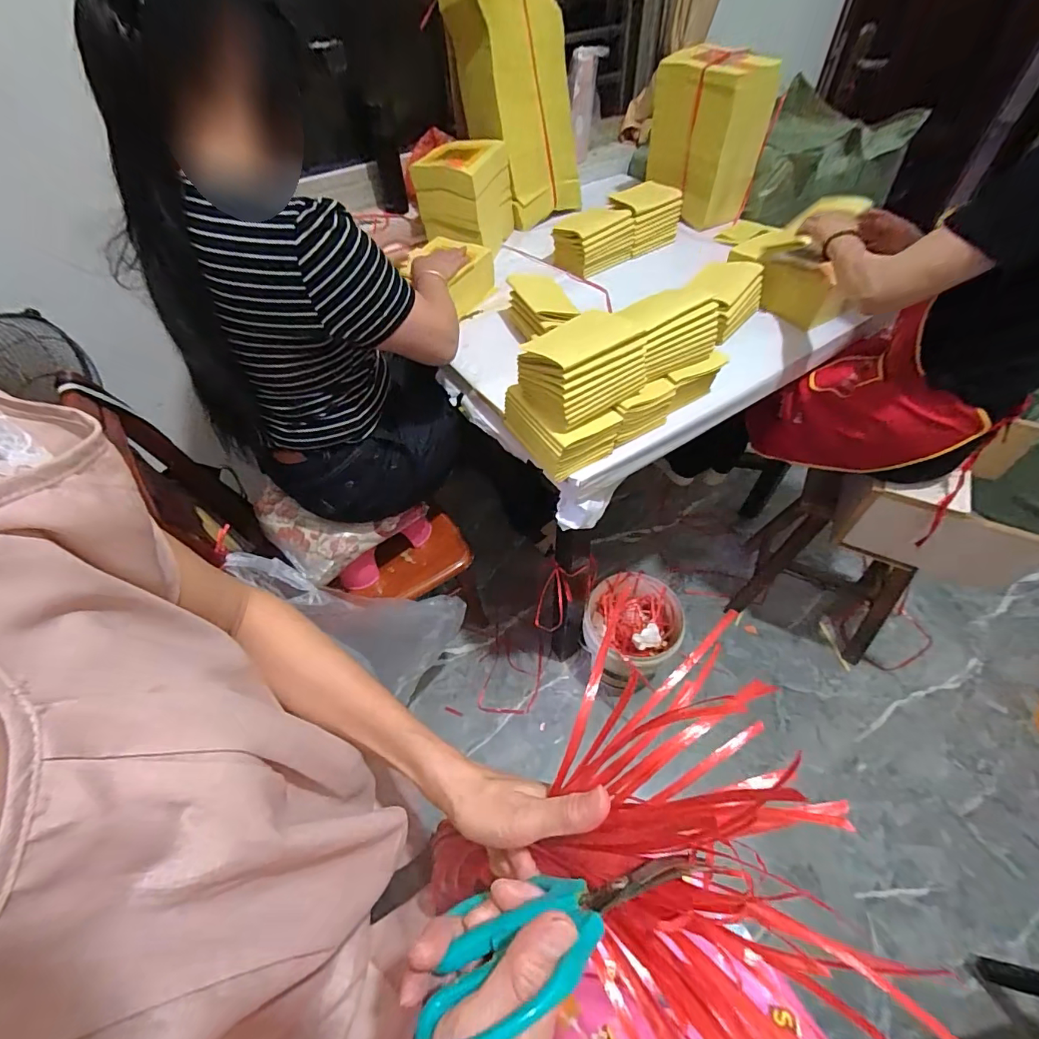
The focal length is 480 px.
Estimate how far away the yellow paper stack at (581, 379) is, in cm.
72.0
